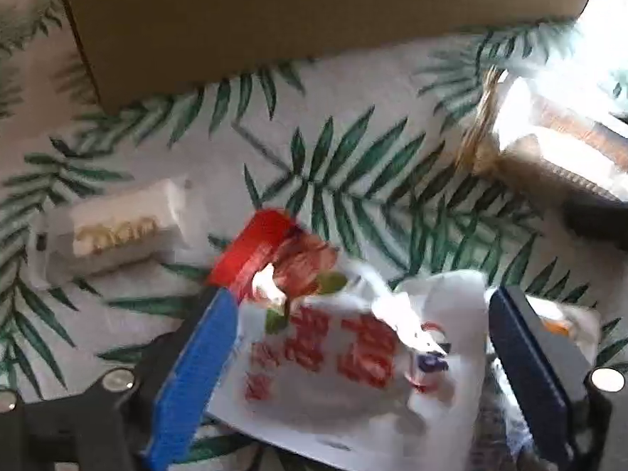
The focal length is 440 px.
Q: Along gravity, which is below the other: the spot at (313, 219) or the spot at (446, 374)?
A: spot at (313, 219)
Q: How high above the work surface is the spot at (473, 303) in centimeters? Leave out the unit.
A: 2.2
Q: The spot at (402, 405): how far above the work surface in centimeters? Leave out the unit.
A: 1.8
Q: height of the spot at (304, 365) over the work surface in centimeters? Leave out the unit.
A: 1.7
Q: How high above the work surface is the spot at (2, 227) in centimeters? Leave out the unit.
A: 0.0
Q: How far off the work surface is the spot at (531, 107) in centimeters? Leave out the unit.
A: 1.9
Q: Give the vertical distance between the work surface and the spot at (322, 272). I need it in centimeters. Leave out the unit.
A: 1.6
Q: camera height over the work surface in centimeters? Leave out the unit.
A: 13.1
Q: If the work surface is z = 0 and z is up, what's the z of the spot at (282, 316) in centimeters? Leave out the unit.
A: 1.7
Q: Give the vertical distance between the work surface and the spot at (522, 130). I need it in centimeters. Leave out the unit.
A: 1.9
